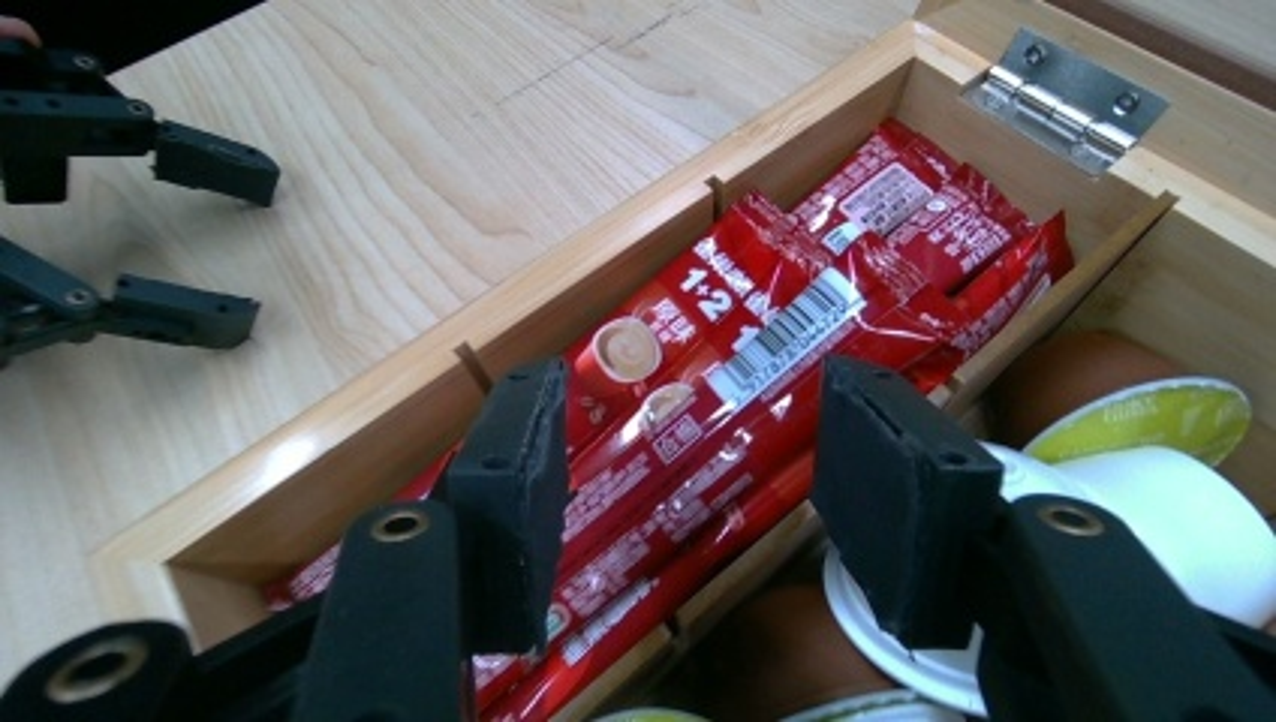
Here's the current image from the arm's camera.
The metal hinge has a depth from the camera of 16 centimeters.
The length of the metal hinge is about 4 centimeters.
